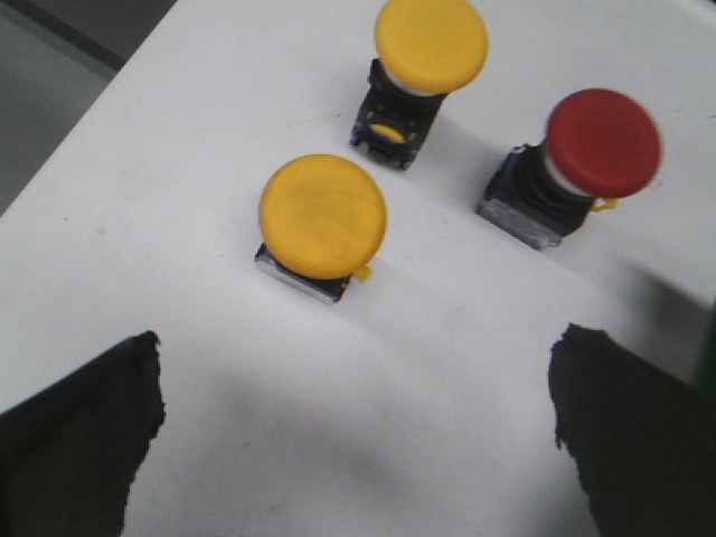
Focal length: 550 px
distance camera to the dark red-capped push button seen at 602,142: 17.8cm
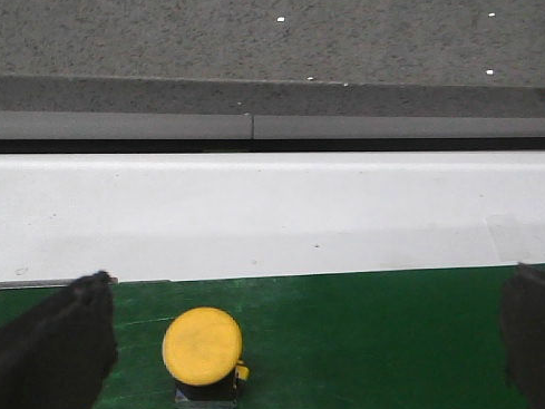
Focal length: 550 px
distance camera to the yellow button seen at 203,340: 25.6cm
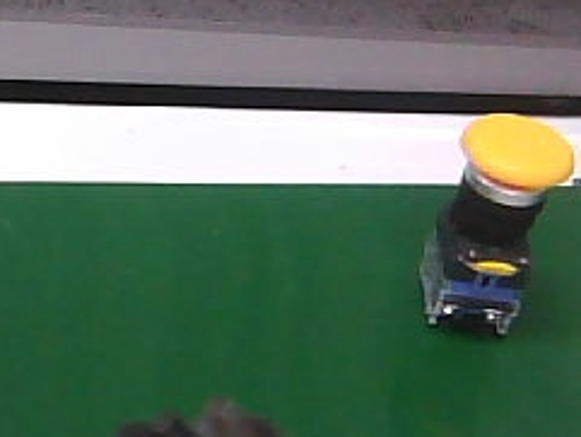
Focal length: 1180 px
distance camera to the yellow button seen at 512,148: 39.5cm
